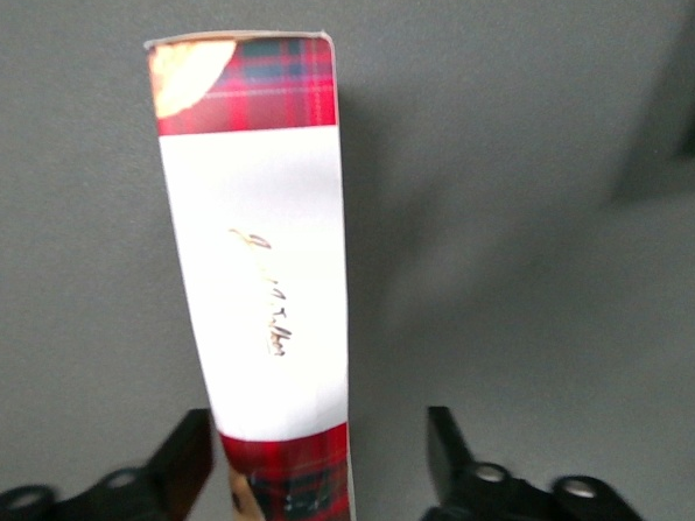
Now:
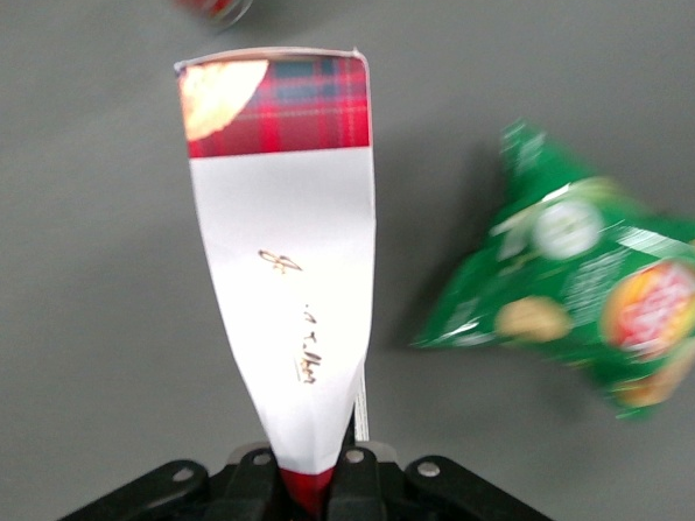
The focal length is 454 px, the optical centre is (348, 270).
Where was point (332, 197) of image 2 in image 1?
moved
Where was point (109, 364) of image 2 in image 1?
[112, 358]
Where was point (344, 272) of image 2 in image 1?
moved
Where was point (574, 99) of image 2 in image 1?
out of view
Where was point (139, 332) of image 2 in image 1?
[144, 296]
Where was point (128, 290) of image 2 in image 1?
[108, 227]
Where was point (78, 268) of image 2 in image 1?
[22, 207]
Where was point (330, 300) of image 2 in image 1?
moved
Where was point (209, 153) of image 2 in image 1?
moved
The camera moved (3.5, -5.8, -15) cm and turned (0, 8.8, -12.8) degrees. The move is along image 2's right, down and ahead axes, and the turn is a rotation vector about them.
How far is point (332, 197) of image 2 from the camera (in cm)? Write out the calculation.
Same point in image 1: it moved, so can't triangulate
Depth by eye ≈ 10.5 cm
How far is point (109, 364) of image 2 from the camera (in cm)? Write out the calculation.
Same point in image 1: (112, 358)
Lens distortion: small
Without the rotation = (112, 358) rotated by (0, -8.8, 12.8) degrees = (0, 299)
Disparity in x = 0 − 109 = -109 px
Pixels from centre = 0 − 348 = -348 px
Depth = (focal length × move right − pixels from centre × move ahead) ÷ disparity = (454 × 3.5 − (-348) × (-15)) ÷ (-109) = (1589 − 5220) ÷ (-109) = -3631 ÷ (-109) = 33.3 cm
